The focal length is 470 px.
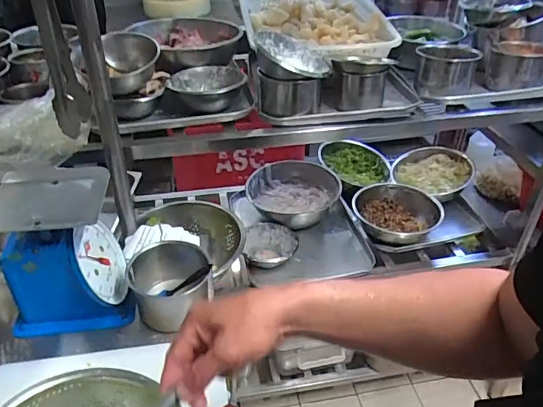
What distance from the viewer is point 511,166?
5.439ft

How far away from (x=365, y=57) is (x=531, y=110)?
39.3cm

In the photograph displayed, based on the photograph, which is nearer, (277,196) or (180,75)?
(180,75)

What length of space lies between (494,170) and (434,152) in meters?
0.29

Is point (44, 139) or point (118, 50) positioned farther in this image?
point (118, 50)

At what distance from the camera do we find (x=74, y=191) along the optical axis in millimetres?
742

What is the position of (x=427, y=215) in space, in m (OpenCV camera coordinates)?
(0.459, 0.037, 1.373)

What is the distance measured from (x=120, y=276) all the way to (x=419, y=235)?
2.656 feet

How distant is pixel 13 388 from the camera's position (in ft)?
2.29

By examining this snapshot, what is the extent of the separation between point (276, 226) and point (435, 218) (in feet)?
1.53

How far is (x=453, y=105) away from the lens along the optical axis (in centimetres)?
103.4

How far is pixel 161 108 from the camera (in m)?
0.98

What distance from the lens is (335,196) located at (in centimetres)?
134.1

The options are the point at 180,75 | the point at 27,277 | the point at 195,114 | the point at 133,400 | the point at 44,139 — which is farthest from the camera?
the point at 180,75

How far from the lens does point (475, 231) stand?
1.33m

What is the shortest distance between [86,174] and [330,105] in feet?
1.81

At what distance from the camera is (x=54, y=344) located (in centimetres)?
75.9

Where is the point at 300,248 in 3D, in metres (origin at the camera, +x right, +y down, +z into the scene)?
(0.080, 0.124, 1.291)

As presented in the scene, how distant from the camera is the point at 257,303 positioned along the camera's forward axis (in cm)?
44.4

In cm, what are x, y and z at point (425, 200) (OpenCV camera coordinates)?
(46.7, -0.9, 140.9)

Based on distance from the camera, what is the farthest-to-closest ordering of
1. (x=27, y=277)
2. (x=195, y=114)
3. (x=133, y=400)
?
(x=195, y=114) → (x=27, y=277) → (x=133, y=400)

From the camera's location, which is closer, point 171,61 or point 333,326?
point 333,326

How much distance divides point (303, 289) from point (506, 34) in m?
1.00
